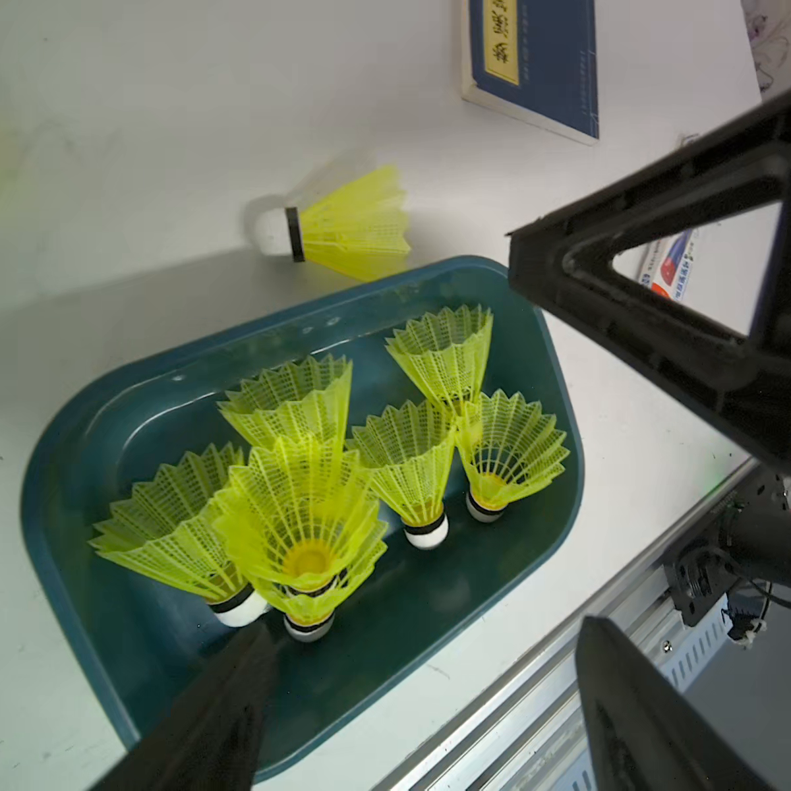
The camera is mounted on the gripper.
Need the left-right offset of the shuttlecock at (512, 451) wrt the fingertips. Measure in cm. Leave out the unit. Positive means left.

-4.5

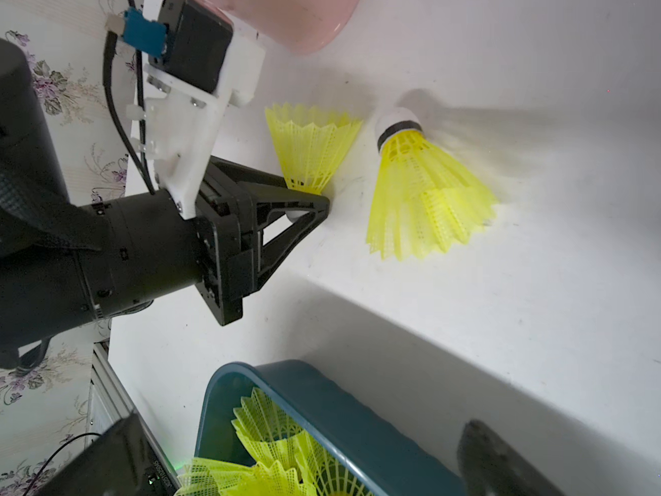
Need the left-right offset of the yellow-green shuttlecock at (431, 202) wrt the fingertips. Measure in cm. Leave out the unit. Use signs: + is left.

-7.7

